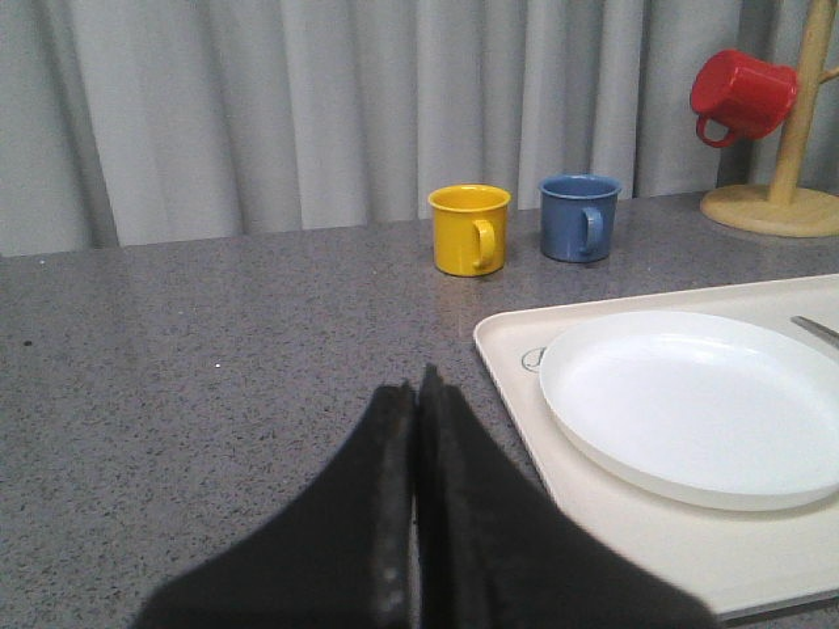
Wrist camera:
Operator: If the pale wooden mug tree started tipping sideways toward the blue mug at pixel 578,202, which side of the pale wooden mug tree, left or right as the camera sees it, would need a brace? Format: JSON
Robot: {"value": "left"}
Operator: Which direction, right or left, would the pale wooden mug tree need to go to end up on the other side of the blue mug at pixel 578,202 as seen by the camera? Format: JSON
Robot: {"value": "left"}
